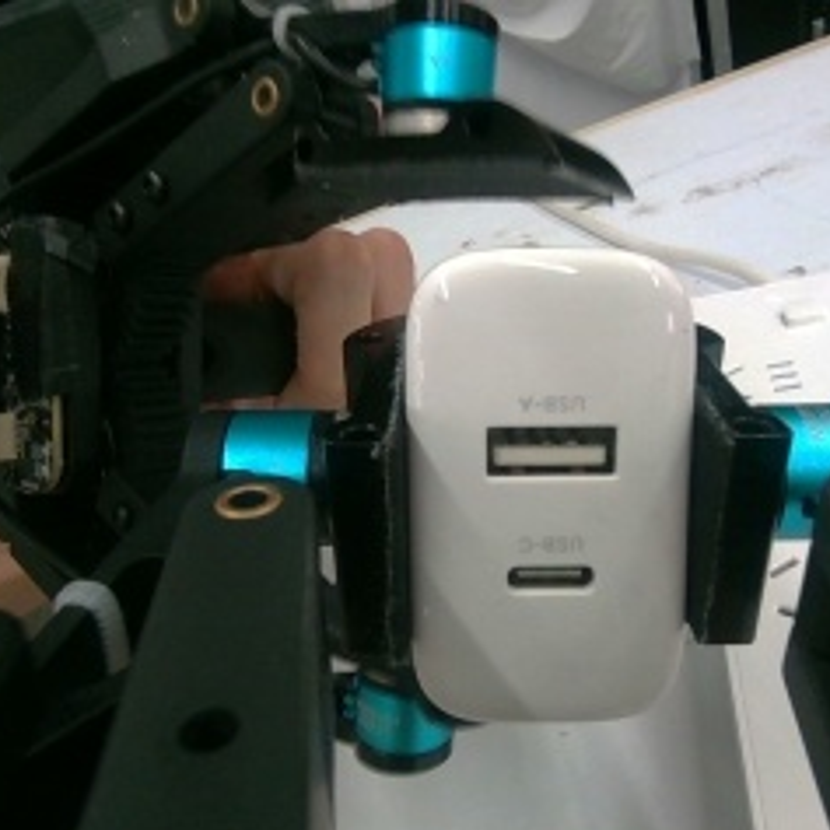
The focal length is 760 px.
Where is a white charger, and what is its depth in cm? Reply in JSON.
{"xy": [551, 341], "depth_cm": 9.0}
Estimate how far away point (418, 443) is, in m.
0.093
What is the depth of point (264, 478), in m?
0.080
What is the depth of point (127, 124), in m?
0.118
